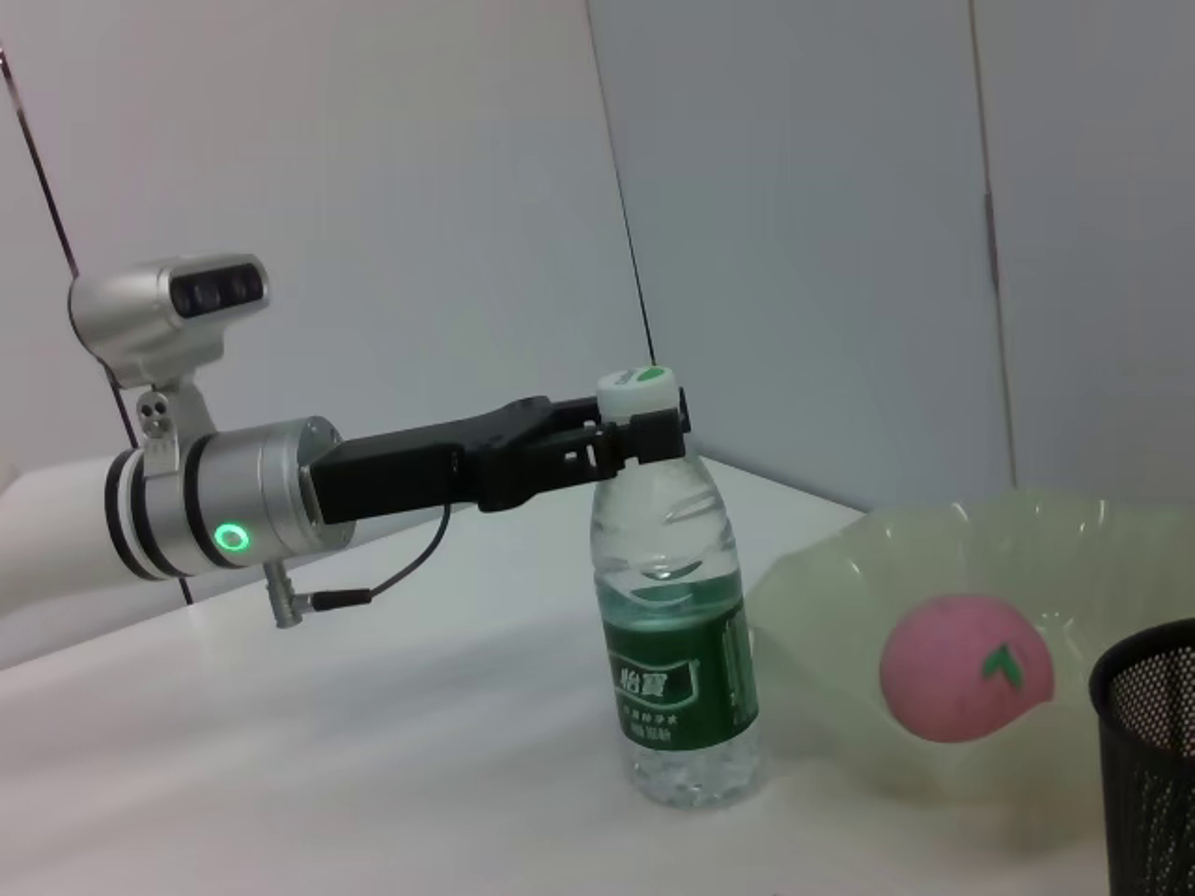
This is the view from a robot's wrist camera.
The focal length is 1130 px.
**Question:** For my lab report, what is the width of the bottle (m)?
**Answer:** 0.056 m

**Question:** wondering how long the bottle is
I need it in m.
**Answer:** 0.144 m

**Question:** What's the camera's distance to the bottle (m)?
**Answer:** 0.432 m

